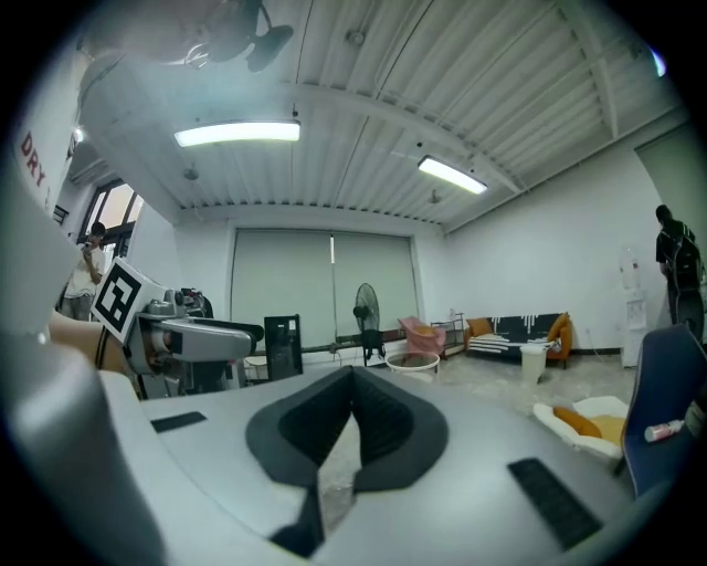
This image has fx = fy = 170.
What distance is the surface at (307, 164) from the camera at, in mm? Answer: In camera coordinates, the surface at (307, 164) has a depth of 1814 mm.
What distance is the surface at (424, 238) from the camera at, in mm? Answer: In camera coordinates, the surface at (424, 238) has a depth of 3500 mm.
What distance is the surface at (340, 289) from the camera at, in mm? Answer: In camera coordinates, the surface at (340, 289) has a depth of 2969 mm.
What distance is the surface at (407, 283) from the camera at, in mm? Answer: In camera coordinates, the surface at (407, 283) has a depth of 3449 mm.
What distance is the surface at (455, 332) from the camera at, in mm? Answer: In camera coordinates, the surface at (455, 332) has a depth of 3270 mm.
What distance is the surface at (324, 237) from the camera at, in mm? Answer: In camera coordinates, the surface at (324, 237) has a depth of 3017 mm.
